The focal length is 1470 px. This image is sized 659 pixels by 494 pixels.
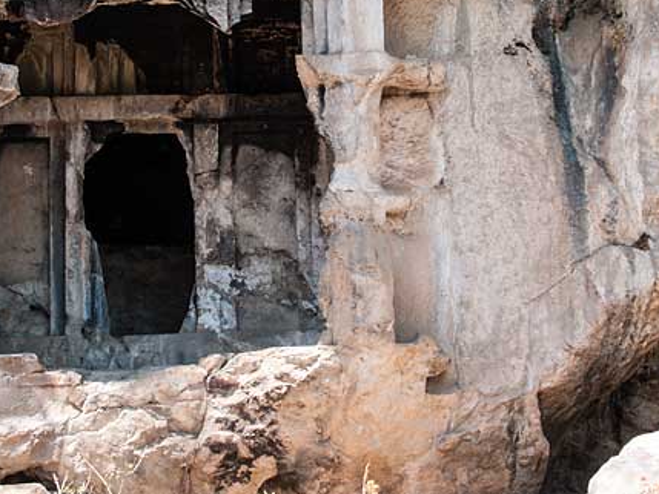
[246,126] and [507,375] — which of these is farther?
[246,126]

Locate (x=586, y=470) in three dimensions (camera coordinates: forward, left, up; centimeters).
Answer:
(908, -157, -136)

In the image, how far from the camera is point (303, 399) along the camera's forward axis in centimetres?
795

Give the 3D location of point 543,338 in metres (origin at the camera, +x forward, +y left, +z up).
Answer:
(8.55, -1.23, -0.53)

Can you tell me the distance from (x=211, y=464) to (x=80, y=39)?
3874mm

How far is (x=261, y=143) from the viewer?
10.4 m

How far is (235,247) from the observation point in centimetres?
1023

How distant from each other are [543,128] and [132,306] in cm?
462

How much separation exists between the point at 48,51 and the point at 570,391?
4461 mm

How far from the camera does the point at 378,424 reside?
8.11 meters

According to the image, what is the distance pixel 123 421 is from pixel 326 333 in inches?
47.7

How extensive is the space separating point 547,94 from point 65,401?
3404 millimetres

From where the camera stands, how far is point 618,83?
28.9 ft

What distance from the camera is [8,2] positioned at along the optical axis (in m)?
8.60

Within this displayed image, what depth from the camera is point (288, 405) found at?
7959mm

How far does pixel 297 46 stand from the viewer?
35.2 feet

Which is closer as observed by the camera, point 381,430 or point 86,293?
point 381,430

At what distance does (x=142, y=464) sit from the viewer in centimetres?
792

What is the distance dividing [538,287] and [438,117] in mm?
1177

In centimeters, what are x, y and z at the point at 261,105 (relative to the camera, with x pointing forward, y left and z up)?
(1036, 48, 100)

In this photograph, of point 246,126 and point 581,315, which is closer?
point 581,315
